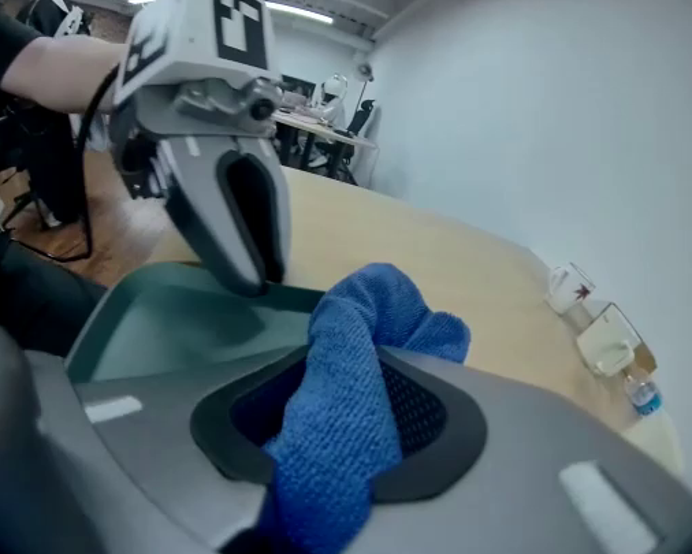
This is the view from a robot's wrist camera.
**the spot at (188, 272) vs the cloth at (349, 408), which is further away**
The spot at (188, 272) lies farther out.

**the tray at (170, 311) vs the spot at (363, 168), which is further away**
The spot at (363, 168) lies farther out.

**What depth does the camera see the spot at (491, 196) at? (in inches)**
Close to 33.9 in.

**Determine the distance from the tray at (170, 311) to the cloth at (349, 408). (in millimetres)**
Somewhere around 128 mm.

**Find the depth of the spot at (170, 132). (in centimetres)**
Around 6.7 cm.

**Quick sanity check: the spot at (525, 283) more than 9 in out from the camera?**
yes

